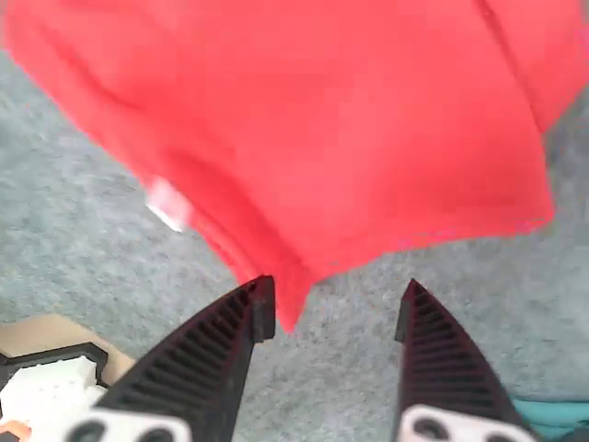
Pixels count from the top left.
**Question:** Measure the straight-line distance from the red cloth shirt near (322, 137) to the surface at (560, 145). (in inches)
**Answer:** Just about 4.0 inches.

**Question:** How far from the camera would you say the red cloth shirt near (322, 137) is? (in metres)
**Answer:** 0.183 metres or so.

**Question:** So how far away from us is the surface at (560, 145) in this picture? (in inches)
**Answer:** It's 7.1 inches away.

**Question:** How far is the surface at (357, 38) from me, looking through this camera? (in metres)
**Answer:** The camera is 0.162 metres from the surface at (357, 38).

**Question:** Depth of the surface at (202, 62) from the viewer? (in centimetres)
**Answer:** Its depth is about 17.0 centimetres.

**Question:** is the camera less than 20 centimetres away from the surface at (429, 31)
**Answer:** yes

